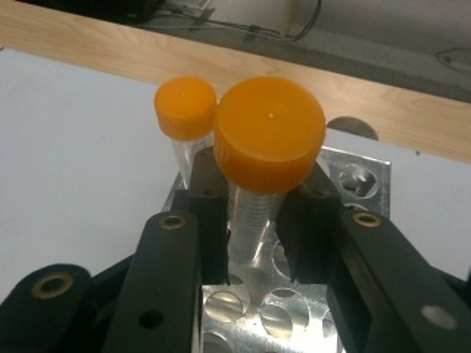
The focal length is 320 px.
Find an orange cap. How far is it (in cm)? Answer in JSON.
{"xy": [186, 99], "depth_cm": 10.5}
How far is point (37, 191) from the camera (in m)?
0.230
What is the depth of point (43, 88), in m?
0.288
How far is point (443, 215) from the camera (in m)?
0.232
